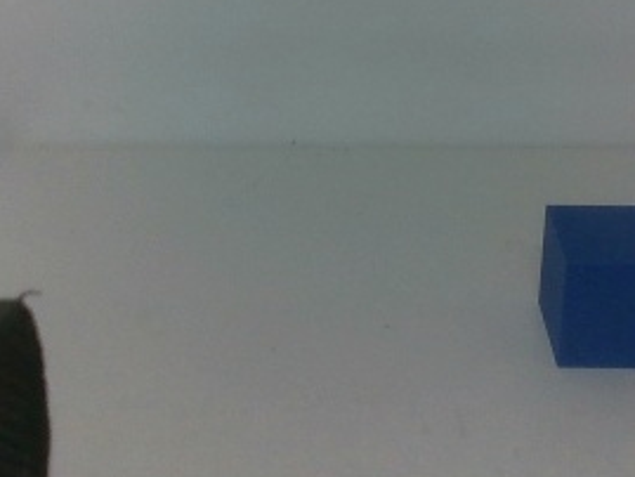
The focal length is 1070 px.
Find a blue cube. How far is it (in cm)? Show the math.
Location: (617, 286)
Edges: (612, 366), (616, 205)
Span in pixels = √((616 − 612)² + (366 − 205)²) = 161 px
True span ≈ 6.9 cm
Distance = focal length × true span / span in pixels = 1070 × 6.9 / 161 = 45.9 cm
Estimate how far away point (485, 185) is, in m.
0.606
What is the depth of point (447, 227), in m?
0.562
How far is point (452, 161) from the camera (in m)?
0.634
